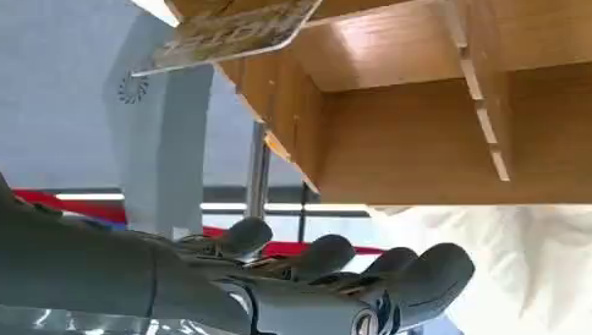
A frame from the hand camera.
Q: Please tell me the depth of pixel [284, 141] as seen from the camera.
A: It's roughly 0.256m from the lens.
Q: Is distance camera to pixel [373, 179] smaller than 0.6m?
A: yep
